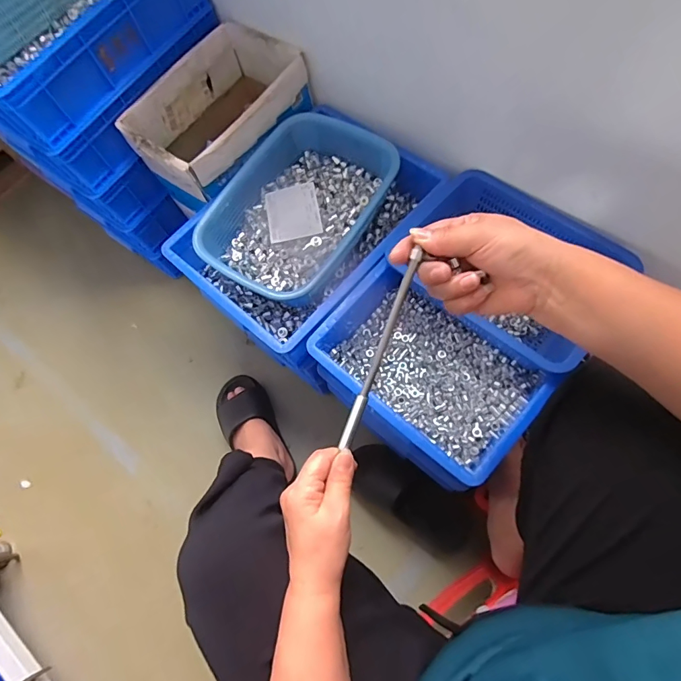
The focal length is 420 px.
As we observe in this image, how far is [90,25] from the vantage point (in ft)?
2.129

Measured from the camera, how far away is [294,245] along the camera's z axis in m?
0.722

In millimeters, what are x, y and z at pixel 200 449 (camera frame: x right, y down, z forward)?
(-316, 245, 947)

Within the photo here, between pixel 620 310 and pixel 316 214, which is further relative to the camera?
pixel 316 214

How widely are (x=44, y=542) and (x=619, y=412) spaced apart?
1.072 metres

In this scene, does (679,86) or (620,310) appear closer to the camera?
(620,310)

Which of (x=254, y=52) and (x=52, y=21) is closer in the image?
(x=52, y=21)

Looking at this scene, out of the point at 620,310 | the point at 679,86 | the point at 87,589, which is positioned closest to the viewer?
the point at 620,310

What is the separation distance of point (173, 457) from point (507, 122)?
35.89 inches

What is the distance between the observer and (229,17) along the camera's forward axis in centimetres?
79.7

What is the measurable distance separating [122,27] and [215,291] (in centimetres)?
46.3

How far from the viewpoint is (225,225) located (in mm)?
753

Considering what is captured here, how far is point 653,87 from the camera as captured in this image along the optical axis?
1.498 feet

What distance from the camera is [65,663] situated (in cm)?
79.8

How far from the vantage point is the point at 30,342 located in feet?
3.486

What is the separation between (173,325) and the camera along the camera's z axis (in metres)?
1.047

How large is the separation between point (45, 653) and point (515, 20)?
1.284m

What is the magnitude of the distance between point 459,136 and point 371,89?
0.174 metres

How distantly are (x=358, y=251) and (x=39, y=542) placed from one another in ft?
2.931

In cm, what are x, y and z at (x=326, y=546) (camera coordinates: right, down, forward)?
(-1.2, 17.6, 35.9)

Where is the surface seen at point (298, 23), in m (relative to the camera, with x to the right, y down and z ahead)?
(-0.073, -0.549, 0.729)

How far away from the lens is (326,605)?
352 mm

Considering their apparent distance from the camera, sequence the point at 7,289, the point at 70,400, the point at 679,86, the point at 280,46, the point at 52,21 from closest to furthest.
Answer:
the point at 679,86
the point at 52,21
the point at 280,46
the point at 70,400
the point at 7,289
